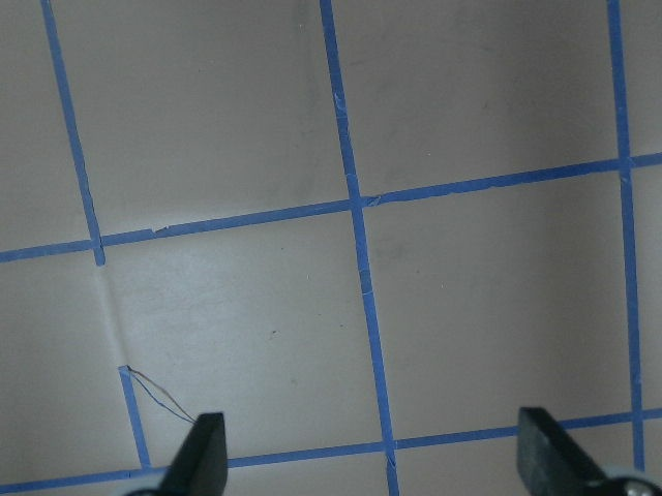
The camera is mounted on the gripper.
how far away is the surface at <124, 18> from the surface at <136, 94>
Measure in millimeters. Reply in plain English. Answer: 65 millimetres or so.
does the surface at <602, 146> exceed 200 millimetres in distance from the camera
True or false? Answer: True.
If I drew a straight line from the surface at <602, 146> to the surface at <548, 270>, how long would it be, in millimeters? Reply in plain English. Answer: I get 117 millimetres.
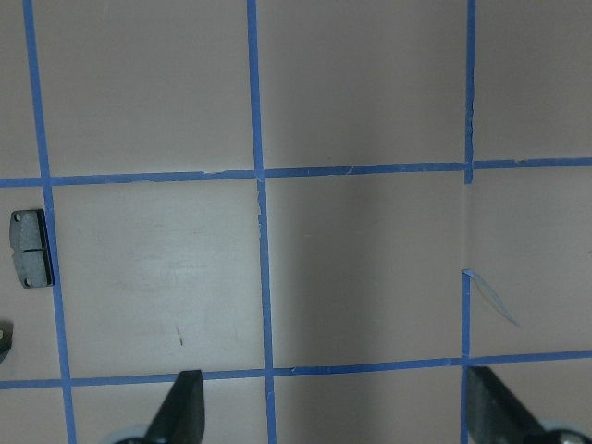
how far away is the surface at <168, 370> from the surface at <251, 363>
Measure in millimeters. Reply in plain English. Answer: 98 millimetres or so.
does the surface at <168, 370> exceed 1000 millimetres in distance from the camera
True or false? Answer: False.
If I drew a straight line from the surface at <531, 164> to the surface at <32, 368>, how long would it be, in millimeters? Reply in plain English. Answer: I get 633 millimetres.
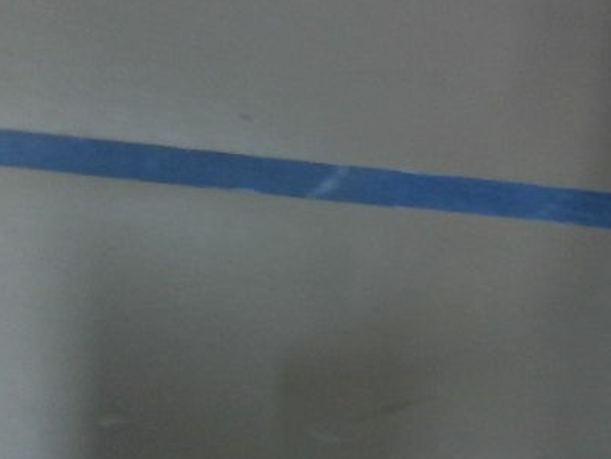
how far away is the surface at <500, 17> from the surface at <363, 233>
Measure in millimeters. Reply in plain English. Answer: 68 millimetres or so.
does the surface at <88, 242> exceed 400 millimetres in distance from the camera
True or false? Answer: False.
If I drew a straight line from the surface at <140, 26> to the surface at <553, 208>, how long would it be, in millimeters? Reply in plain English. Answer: I get 120 millimetres.
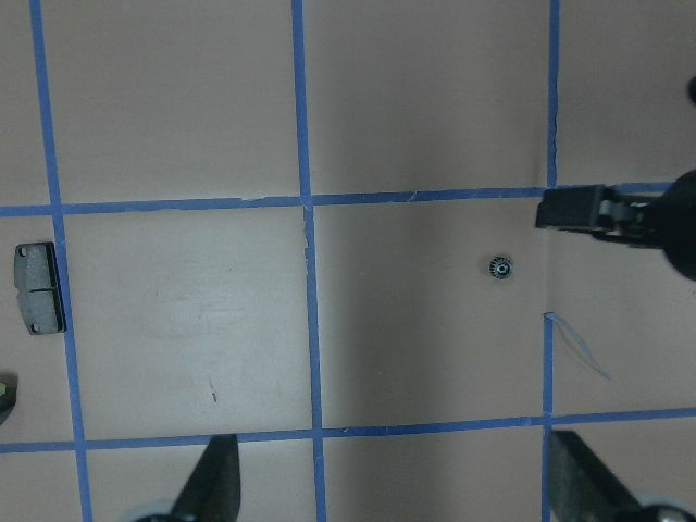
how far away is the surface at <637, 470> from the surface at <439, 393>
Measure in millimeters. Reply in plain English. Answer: 236 millimetres or so.
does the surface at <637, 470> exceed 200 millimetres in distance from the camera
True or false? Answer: True.
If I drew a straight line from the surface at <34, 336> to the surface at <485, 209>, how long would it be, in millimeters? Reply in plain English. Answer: I get 461 millimetres.
